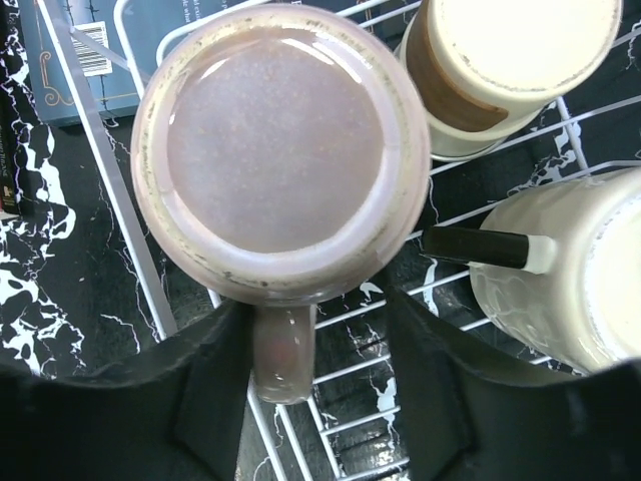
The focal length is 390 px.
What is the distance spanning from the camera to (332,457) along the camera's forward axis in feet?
0.787

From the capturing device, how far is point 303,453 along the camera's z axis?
241mm

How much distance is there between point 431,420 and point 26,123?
0.960 ft

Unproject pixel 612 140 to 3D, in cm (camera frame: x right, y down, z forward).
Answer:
(17.8, -6.4, 24.0)

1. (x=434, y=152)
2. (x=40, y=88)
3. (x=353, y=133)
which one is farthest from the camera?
(x=40, y=88)

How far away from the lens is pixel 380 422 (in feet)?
0.789

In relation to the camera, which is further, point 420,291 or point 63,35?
point 420,291

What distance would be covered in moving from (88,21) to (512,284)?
0.277 m

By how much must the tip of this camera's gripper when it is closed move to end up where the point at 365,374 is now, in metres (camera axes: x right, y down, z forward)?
(0.027, 0.060, 0.092)

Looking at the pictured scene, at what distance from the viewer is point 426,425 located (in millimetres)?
84

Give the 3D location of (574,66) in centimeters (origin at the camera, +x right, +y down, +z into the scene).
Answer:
(8.6, -6.1, 13.3)

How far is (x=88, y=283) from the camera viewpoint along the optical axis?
9.65 inches

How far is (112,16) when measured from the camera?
0.765ft

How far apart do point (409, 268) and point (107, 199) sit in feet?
0.635

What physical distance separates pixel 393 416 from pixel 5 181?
0.279 metres

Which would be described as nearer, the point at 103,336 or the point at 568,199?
the point at 568,199

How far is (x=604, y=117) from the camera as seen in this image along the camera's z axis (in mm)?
240

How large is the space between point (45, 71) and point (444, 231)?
0.817 feet

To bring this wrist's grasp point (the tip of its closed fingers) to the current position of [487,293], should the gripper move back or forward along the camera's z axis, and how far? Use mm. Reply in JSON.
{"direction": "forward", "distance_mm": 51}

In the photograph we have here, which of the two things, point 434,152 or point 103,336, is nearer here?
point 434,152

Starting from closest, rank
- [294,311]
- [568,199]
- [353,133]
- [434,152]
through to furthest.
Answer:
[353,133] < [294,311] < [568,199] < [434,152]

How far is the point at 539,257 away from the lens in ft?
0.458

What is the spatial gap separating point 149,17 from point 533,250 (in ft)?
0.804

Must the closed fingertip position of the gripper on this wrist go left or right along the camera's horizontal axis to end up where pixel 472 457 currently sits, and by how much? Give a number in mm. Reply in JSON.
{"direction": "right", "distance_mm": 26}

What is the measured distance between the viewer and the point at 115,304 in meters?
0.245

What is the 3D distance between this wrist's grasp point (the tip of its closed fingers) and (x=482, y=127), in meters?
0.096

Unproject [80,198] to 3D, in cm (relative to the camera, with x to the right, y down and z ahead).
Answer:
(-15.4, -2.9, 24.6)
